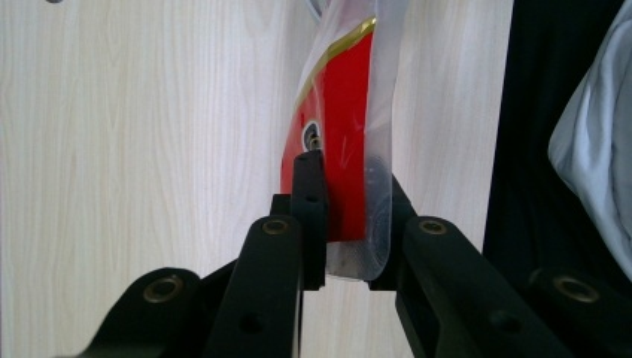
[INFO] distance from camera to the spot at pixel 38,139: 407 millimeters.
[INFO] the spot at pixel 368,190–the spot at pixel 513,69 distance: 377 millimeters.
[INFO] the spot at pixel 291,88 z-depth: 342 millimeters.
[INFO] lens-to-spot at pixel 17,228 distance: 422 millimeters.
[INFO] distance camera to the spot at pixel 368,190: 90 millimeters.
